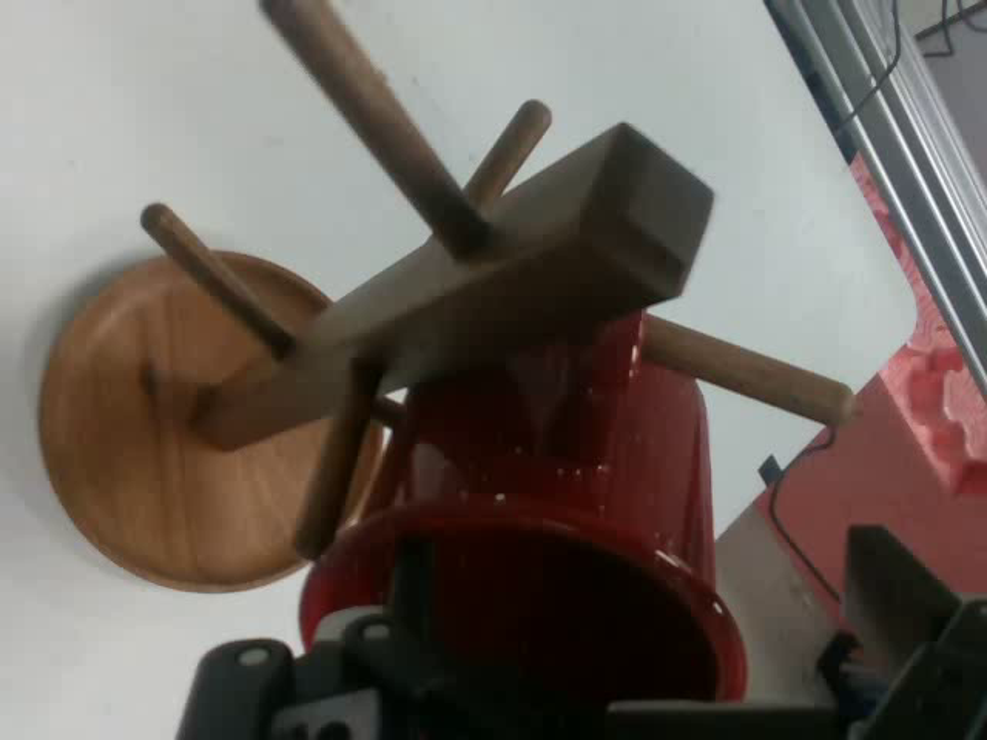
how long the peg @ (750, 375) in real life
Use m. 0.043 metres
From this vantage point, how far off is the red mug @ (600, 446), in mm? 204 millimetres
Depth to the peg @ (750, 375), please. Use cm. 19.0 centimetres
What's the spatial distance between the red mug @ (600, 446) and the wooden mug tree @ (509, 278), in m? 0.054 metres
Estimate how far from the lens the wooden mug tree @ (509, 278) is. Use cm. 16.7 centimetres
